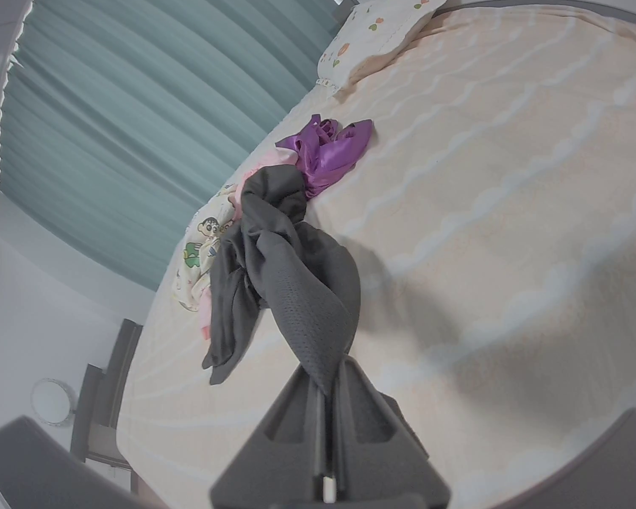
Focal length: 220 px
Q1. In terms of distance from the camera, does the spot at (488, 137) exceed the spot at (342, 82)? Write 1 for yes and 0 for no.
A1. 0

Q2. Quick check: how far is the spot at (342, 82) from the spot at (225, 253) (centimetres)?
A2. Approximately 48.8 centimeters.

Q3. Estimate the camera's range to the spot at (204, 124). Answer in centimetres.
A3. About 126.3 centimeters.

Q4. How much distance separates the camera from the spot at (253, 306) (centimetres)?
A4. Depth: 27.1 centimeters.

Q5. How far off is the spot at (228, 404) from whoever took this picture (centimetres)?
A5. Approximately 23.2 centimeters.

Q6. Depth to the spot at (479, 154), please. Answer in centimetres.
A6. 15.2 centimeters, roughly.

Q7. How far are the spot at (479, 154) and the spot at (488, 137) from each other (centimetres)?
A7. 2.5 centimeters

